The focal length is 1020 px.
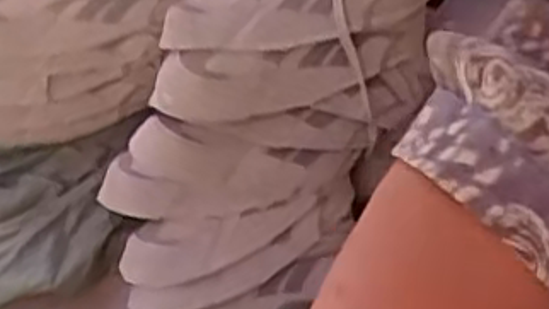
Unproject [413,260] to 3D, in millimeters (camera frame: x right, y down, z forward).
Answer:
(38, 29, 281)

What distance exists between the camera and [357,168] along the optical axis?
88.4cm

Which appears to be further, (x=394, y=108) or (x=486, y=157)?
(x=394, y=108)

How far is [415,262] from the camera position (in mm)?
280

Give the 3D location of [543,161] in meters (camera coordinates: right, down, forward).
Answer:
(0.074, 0.002, 0.281)

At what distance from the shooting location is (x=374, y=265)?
0.941 ft

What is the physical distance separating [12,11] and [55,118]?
17.1cm

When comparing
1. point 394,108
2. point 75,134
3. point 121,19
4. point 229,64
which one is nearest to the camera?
point 229,64

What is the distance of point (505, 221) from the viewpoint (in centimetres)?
27.8

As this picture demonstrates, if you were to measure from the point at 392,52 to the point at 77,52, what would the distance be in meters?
0.31

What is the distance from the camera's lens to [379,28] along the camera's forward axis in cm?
80.7

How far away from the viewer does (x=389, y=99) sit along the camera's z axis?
0.85 metres

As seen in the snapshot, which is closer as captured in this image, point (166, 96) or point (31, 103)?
point (166, 96)

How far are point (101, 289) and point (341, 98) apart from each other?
291 mm

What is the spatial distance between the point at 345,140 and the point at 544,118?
56.0 centimetres

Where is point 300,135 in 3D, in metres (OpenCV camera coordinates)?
(0.021, -0.015, 0.817)

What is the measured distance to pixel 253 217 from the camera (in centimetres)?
85.8

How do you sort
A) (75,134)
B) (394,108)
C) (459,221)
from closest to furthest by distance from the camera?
(459,221) → (394,108) → (75,134)

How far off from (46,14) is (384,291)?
0.68m

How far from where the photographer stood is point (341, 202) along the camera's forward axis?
893 mm

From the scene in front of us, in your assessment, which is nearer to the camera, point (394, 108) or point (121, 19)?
point (394, 108)

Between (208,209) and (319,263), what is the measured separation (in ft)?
0.36

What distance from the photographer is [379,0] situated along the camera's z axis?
31.53 inches
